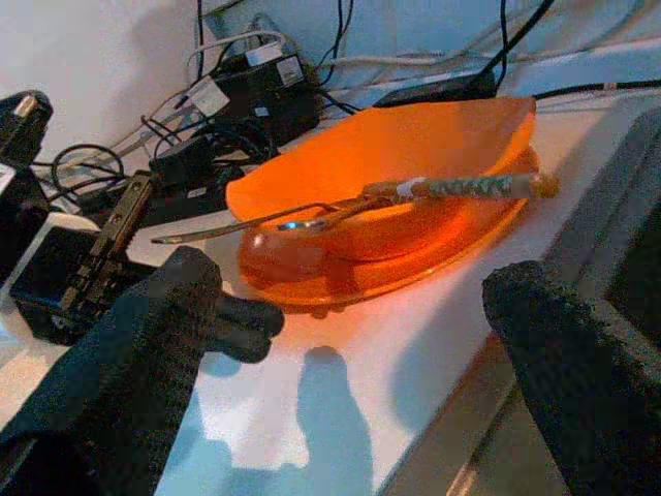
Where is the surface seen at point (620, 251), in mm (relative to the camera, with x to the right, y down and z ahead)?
(153, 5, 218)

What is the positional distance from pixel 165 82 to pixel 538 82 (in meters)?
0.571

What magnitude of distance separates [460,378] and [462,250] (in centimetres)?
8.7

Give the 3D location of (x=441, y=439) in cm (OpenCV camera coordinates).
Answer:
(4.3, 7.7, 16.0)

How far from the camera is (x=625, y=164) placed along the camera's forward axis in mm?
283

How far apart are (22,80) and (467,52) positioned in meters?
0.586

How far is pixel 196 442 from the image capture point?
19.9 centimetres

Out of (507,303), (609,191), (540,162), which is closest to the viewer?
(507,303)

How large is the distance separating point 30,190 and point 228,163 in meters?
0.376

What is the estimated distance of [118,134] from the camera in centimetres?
65.8

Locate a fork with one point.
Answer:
(235,226)

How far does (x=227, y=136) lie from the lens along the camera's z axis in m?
0.557

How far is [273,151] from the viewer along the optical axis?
470 mm

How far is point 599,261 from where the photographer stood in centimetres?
21.6

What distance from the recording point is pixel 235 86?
58.6cm

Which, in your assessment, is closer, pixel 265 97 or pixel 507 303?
pixel 507 303

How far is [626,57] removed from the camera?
368 millimetres

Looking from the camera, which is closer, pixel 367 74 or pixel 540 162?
pixel 540 162
